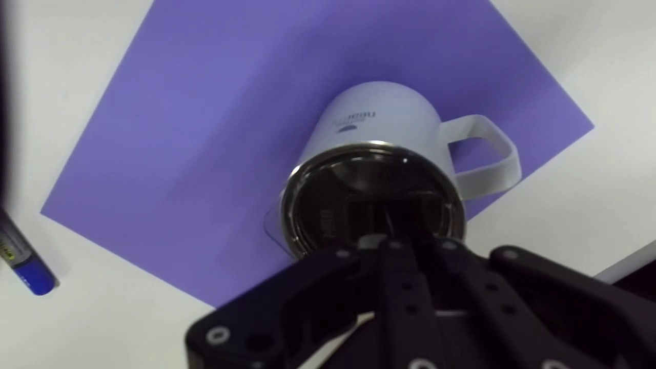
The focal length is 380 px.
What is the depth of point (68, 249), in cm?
32.9
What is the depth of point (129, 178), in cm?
28.8
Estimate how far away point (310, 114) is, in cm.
25.6
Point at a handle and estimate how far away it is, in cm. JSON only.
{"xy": [493, 178], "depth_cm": 19.2}
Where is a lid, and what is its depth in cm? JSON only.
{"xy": [367, 188], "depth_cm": 17.2}
